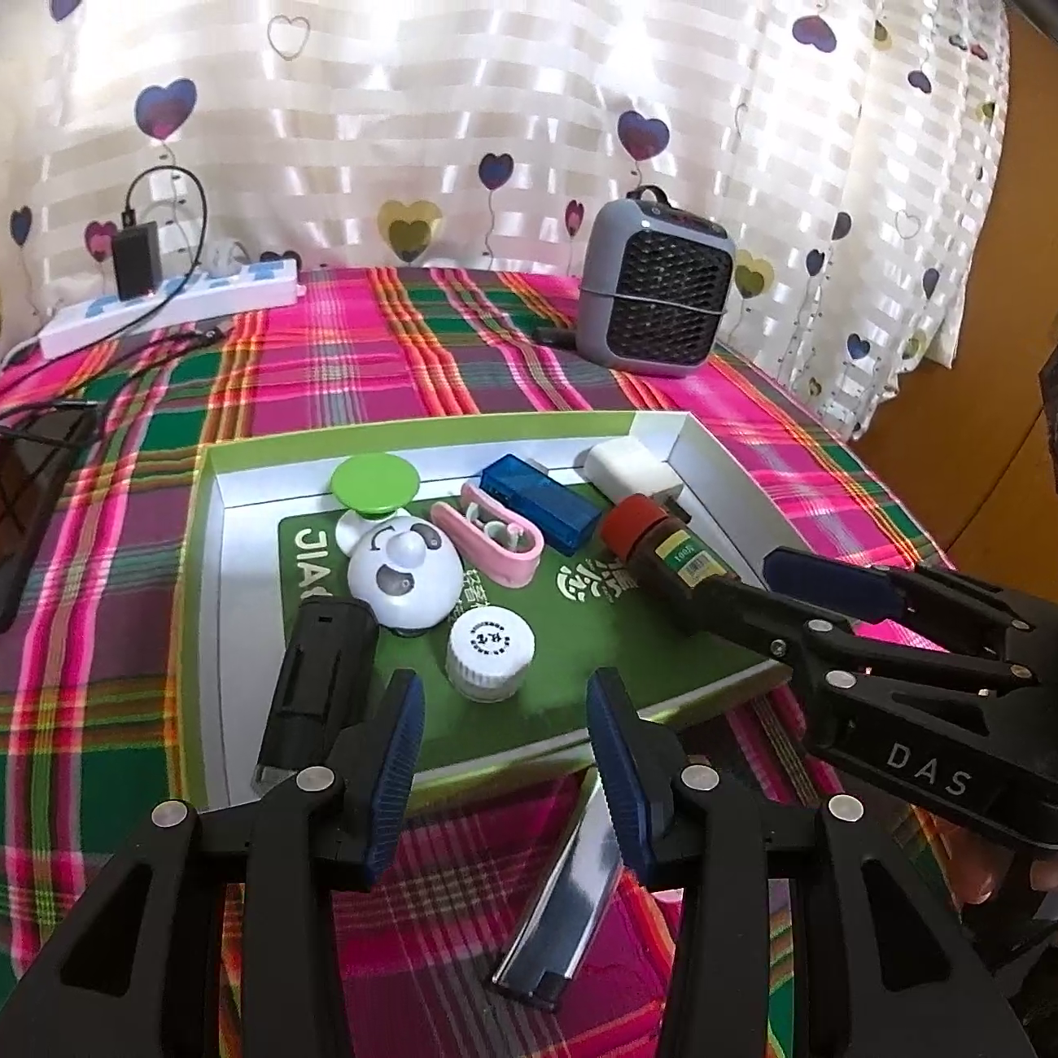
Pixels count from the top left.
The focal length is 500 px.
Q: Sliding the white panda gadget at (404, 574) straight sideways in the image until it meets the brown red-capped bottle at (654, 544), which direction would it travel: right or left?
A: Right
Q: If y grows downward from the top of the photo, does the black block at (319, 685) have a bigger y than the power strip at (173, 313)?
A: Yes
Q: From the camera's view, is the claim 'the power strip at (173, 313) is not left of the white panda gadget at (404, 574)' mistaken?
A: Yes
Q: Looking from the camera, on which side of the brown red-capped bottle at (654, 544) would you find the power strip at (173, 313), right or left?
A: Left
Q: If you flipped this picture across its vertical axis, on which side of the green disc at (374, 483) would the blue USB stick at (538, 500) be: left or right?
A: Left
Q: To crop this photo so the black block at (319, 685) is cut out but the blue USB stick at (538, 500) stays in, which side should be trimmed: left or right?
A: Left
